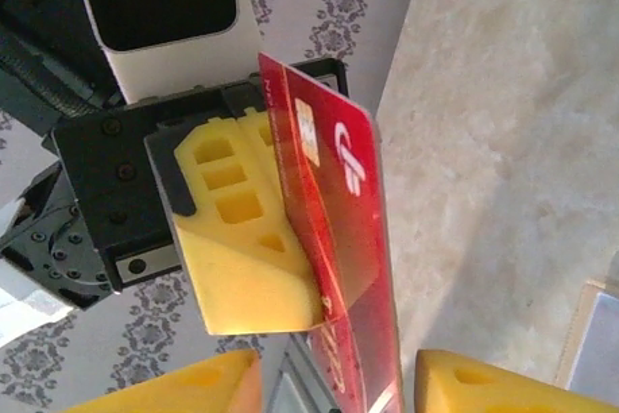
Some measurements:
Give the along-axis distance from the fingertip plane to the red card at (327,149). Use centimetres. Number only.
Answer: 0.8
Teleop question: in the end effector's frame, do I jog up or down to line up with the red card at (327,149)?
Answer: up
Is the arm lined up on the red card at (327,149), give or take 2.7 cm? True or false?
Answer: False
